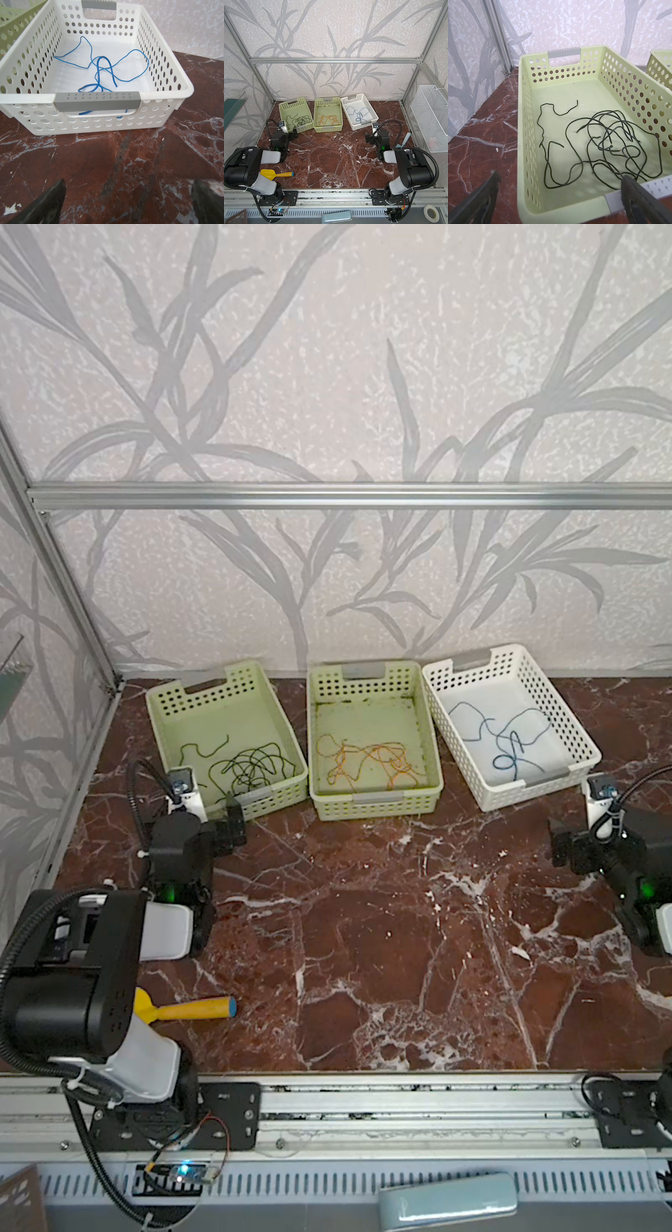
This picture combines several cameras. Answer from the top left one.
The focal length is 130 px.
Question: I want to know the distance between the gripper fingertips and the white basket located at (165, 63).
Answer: Close to 16.8 centimetres.

